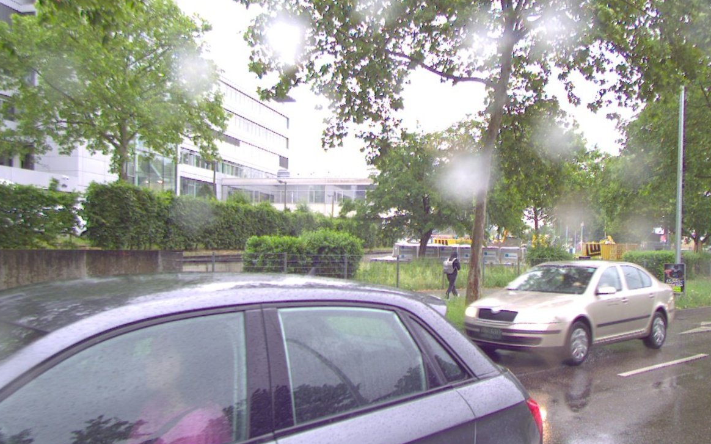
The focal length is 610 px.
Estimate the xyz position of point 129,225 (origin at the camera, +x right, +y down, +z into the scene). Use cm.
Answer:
(-669, 10, 1808)

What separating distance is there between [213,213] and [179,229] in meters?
2.41

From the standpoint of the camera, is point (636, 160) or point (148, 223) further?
point (636, 160)

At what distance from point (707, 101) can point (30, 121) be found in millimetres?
29669

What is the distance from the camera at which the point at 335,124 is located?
13920 mm

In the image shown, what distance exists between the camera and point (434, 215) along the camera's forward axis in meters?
33.7

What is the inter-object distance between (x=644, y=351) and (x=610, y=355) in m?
0.90

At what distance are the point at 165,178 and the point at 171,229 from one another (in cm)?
4854

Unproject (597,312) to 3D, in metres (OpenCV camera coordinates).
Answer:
(3.49, 1.26, 8.66)

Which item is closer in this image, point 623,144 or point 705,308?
point 705,308

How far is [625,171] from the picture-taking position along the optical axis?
28.1 m

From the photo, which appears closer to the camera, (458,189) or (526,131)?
(526,131)

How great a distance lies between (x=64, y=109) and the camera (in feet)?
94.1

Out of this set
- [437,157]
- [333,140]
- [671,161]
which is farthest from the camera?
[437,157]

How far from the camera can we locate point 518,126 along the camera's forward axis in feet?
50.7

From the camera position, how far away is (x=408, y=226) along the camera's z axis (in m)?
33.2

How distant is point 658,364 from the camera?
8.30m

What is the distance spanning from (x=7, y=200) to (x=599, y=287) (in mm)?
14468

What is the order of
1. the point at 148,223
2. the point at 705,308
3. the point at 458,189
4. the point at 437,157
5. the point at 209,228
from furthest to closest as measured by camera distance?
the point at 437,157 → the point at 458,189 → the point at 209,228 → the point at 148,223 → the point at 705,308

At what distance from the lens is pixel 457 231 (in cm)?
3229

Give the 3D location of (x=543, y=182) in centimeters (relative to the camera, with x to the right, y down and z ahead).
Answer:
(488, -99, 1570)

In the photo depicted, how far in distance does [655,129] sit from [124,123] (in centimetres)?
2474

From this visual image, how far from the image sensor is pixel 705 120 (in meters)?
22.6
